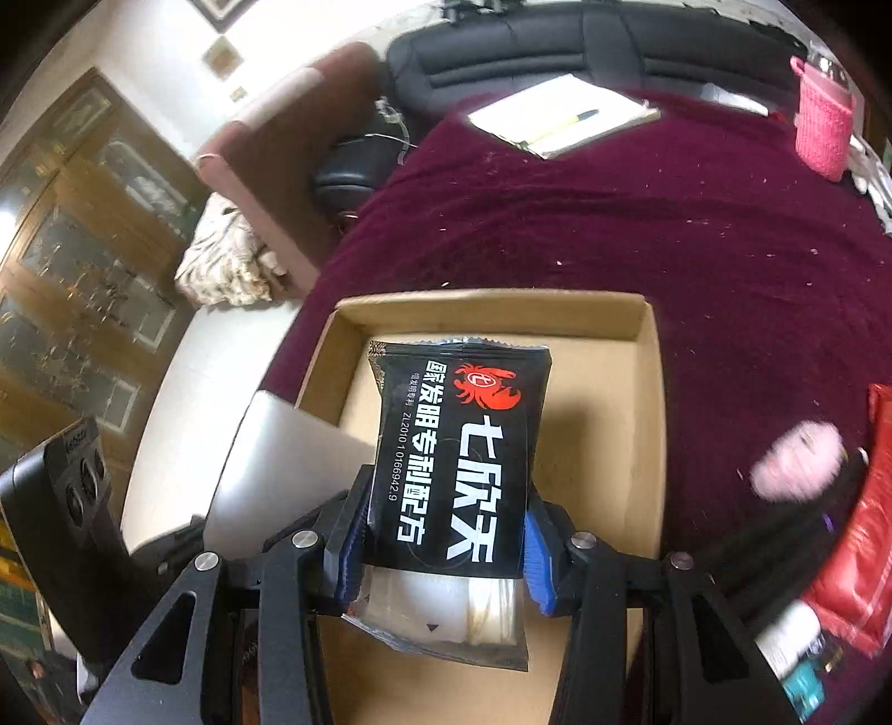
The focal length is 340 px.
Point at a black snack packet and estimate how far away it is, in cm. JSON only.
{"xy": [460, 406], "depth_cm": 10.8}
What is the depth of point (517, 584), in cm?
8.9
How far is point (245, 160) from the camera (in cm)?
81.1
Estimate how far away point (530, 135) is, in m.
0.300
